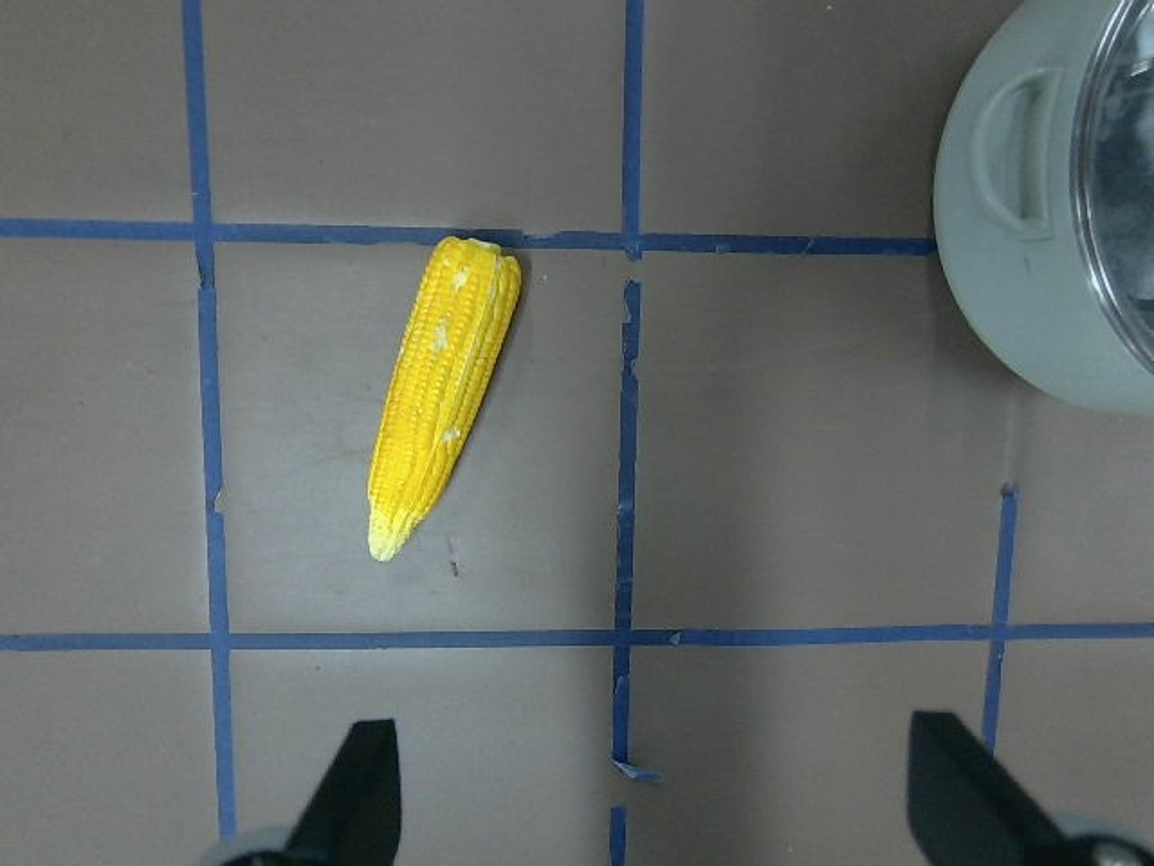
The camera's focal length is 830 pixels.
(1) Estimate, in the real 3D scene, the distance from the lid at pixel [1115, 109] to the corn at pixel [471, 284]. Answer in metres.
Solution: about 0.306 m
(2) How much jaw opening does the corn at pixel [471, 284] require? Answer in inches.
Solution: about 1.9 in
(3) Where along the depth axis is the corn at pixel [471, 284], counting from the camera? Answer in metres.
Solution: about 0.437 m
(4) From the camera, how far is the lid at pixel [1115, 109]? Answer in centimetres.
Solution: about 36.0 cm
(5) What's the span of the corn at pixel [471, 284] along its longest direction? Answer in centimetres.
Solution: about 18.3 cm
